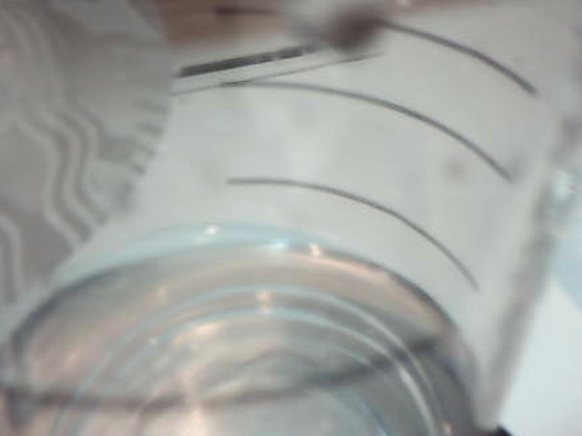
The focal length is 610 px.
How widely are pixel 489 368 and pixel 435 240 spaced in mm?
58

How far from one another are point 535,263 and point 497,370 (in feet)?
0.157

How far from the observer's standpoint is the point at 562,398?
0.476 feet

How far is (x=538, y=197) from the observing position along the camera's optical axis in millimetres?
217

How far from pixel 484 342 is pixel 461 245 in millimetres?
45

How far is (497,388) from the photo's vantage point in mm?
148

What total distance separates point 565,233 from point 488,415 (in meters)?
0.078

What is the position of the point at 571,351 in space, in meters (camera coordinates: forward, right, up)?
(0.156, 0.070, -0.033)

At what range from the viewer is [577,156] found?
0.776 ft

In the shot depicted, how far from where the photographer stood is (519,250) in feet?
0.640

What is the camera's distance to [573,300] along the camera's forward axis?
17.1cm

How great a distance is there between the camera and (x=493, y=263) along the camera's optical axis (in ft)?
0.632

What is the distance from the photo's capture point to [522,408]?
5.63 inches

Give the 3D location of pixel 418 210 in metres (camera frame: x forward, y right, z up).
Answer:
(0.217, 0.045, 0.003)

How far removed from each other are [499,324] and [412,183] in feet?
0.248

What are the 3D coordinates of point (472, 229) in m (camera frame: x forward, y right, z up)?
(0.207, 0.061, -0.004)

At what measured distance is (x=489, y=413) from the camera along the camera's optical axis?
0.143 metres

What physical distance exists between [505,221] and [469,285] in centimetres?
3.6
